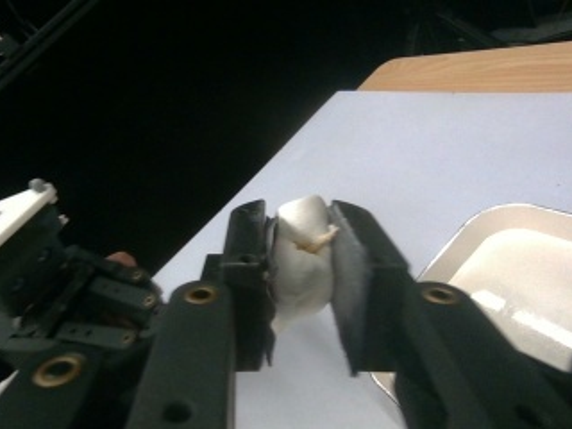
> For the white marshmallow seen at (297, 260) and the spot at pixel (22, 329), which is farther from the camera?
1. the spot at pixel (22, 329) 2. the white marshmallow seen at (297, 260)
1. the spot at pixel (22, 329)
> For the spot at pixel (113, 295) and the spot at pixel (276, 99), which is farther from the camera?
1. the spot at pixel (113, 295) 2. the spot at pixel (276, 99)
2. the spot at pixel (276, 99)
> For the spot at pixel (422, 140) and the spot at pixel (177, 104), which is farther from the camera?
1. the spot at pixel (422, 140) 2. the spot at pixel (177, 104)
2. the spot at pixel (177, 104)
> For the spot at pixel (70, 67) and the spot at pixel (84, 308), which is farther from the camera?
1. the spot at pixel (70, 67) 2. the spot at pixel (84, 308)
1. the spot at pixel (70, 67)
> Estimate the distance that separates the white marshmallow seen at (297, 260) and the spot at pixel (70, 67).
1. 296.5 cm 2. 176.4 cm 3. 105.0 cm 4. 498.1 cm
3. 105.0 cm
> How far apart are the spot at pixel (177, 104) and the spot at pixel (113, 295) in real space, point to point?
1. 94.2 cm 2. 145.6 cm
1. 94.2 cm
> Measure the spot at pixel (276, 99) to the spot at pixel (22, 329), straight line.
1. 108.5 cm 2. 23.1 cm 3. 50.1 cm 4. 235.2 cm
1. 108.5 cm
